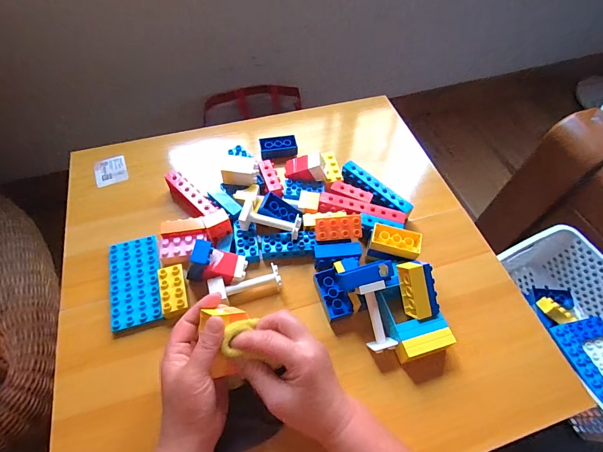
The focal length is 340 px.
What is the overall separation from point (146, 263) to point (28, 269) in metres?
0.421

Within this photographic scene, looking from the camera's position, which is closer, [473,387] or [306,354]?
[306,354]

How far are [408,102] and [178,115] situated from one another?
3.487ft

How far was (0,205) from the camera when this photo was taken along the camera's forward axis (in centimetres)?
78.9

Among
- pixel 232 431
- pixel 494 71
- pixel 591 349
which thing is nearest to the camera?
pixel 232 431

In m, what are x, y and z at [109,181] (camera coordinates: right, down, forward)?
(-0.319, -0.075, 0.571)

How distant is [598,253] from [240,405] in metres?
0.656

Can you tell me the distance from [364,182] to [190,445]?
15.99 inches

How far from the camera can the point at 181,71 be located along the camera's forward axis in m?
1.189

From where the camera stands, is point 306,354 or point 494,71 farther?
point 494,71

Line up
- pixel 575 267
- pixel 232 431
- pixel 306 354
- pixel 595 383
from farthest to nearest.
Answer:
pixel 575 267
pixel 595 383
pixel 232 431
pixel 306 354

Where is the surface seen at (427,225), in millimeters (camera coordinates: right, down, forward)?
(194, 0, 527)

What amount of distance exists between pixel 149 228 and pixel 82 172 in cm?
17.1

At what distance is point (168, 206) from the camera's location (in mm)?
541

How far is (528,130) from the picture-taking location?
58.59 inches

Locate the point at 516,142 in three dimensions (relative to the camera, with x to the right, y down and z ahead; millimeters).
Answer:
(922, -358, 1472)

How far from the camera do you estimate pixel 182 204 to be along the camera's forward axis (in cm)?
54.0

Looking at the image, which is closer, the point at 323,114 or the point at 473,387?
the point at 473,387

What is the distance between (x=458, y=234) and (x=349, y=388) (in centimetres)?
27.8

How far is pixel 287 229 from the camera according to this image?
48.0cm

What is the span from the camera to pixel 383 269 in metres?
0.414

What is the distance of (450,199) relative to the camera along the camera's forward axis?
1.901 feet

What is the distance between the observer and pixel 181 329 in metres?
0.363
